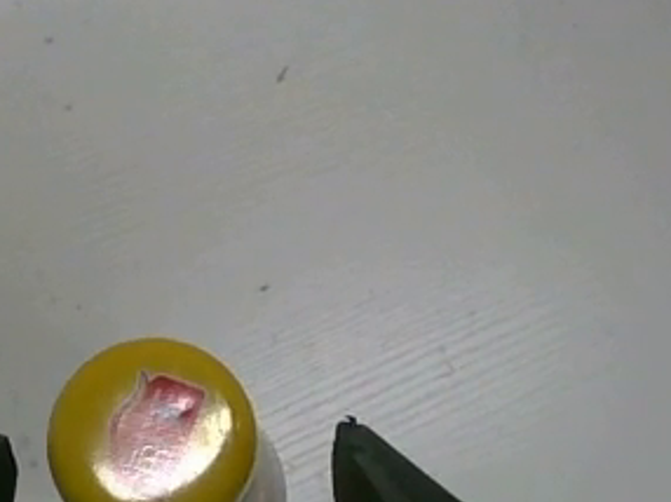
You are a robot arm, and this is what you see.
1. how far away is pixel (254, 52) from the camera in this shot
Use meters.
approximately 0.384 meters
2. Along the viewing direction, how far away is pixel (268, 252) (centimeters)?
approximately 35.4 centimeters
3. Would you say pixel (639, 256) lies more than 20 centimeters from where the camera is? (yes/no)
yes
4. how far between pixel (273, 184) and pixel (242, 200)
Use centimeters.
approximately 1.4 centimeters
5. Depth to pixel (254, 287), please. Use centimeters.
approximately 34.8 centimeters
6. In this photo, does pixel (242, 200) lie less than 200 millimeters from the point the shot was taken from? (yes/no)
no
